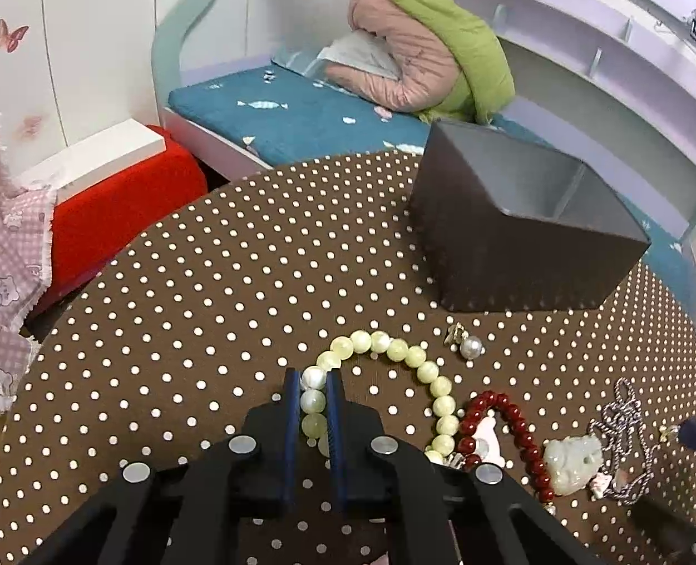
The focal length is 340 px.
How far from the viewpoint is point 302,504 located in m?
0.10

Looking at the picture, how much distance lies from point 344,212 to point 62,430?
0.20m

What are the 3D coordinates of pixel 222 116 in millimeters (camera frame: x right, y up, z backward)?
(-370, 515, -907)

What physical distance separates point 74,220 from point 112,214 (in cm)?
12.3

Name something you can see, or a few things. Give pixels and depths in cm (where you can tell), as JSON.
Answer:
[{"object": "dotted tablecloth", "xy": [200, 280], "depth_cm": 16.4}, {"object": "dark box", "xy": [523, 235], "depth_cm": 13.9}, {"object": "pale green bead bracelet", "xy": [400, 352]}, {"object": "pearl earring", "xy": [469, 346], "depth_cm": 15.6}]

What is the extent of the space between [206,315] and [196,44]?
1.32 metres

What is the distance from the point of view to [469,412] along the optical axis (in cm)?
13.3

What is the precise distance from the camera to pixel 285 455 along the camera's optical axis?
71mm

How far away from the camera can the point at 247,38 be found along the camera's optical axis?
1.11m

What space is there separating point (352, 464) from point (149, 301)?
0.13m

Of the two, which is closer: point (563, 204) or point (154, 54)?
point (563, 204)

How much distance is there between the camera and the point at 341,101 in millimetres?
1094

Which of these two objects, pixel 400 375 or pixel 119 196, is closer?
pixel 400 375

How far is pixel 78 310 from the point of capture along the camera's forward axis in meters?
0.14

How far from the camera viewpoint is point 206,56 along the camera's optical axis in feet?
3.40

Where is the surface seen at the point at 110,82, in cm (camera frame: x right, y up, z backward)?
(-79.0, 70.8, -81.0)

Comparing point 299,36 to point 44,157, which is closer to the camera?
point 44,157

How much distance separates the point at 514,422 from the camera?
13.6 cm
